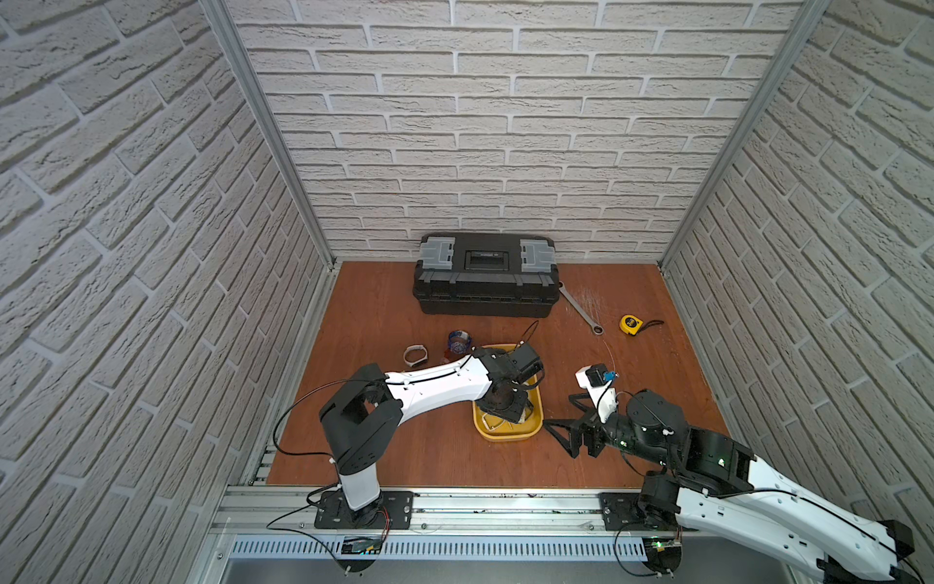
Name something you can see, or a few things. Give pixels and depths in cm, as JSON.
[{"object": "silver combination wrench", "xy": [597, 329], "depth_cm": 105.4}]
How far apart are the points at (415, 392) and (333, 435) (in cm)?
12.0
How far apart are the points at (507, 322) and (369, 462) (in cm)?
65.6
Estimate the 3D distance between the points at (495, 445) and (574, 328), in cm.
41.9
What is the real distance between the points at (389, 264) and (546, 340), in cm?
59.7
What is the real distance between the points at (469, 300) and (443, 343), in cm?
15.0
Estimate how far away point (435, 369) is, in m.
0.550
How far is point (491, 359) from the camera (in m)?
0.626
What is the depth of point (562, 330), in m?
1.060
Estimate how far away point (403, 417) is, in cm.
45.4
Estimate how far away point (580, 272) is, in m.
1.207
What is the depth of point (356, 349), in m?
1.006
